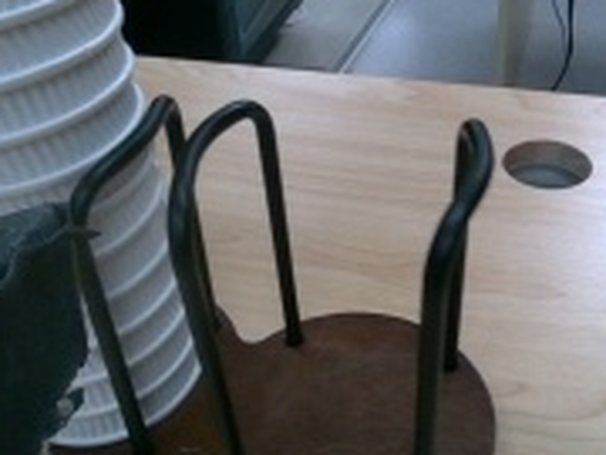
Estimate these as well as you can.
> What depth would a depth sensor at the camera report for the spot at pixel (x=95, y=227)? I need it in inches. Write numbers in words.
nine inches
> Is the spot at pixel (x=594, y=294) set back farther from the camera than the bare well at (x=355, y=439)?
yes
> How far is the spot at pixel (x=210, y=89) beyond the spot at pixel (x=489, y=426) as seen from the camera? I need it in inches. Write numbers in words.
ten inches
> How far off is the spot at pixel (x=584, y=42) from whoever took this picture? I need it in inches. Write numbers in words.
seventy-seven inches
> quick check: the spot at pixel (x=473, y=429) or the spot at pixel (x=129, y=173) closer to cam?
the spot at pixel (x=129, y=173)
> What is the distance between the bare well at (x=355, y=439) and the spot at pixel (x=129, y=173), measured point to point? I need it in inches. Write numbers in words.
five inches
